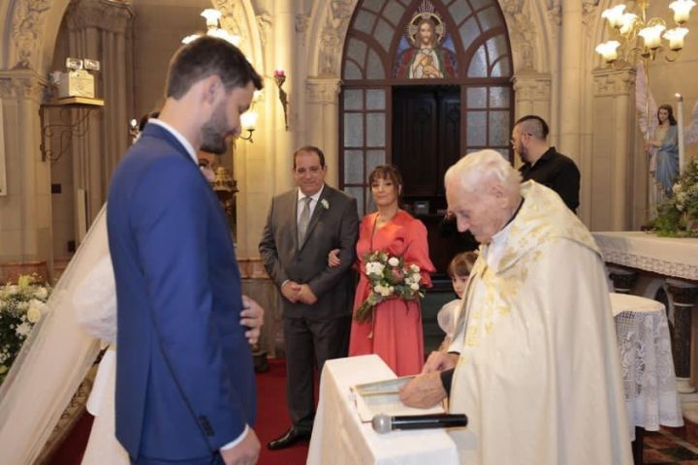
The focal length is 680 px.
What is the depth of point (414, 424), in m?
1.96
